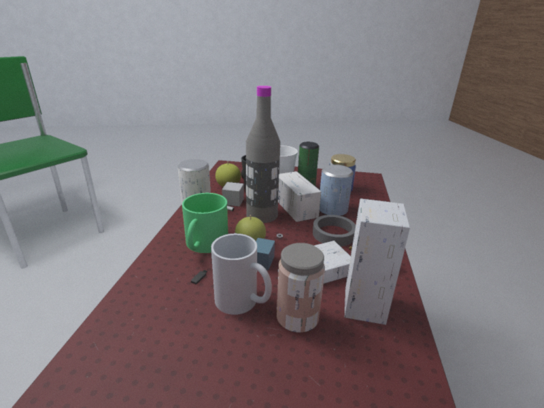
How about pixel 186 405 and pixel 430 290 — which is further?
pixel 430 290

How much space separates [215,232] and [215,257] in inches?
6.78

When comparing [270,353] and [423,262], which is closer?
[270,353]

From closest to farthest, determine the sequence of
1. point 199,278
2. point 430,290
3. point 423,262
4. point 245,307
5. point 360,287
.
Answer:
point 360,287, point 245,307, point 199,278, point 430,290, point 423,262

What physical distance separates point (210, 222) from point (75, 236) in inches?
58.22

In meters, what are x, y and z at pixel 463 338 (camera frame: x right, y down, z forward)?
(0.719, 0.504, 1.304)

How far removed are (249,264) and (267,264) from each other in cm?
13.2

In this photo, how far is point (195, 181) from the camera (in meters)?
0.822

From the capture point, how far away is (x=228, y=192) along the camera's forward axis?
0.869 metres

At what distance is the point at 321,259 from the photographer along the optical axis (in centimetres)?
48.9

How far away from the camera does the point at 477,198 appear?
2.365 meters

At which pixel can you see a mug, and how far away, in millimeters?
(237, 274), 523 millimeters

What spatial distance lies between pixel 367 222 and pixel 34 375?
1.228m

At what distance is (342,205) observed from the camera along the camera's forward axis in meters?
0.835

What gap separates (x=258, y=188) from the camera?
77.4 centimetres

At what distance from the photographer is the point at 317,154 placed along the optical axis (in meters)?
0.915

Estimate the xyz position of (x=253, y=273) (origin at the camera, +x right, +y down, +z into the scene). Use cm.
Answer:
(-2.9, 10.9, 54.3)

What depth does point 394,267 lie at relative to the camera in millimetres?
498

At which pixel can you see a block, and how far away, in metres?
[233,194], 0.869 metres

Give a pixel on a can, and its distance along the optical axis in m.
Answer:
(335, 190), 0.814 m
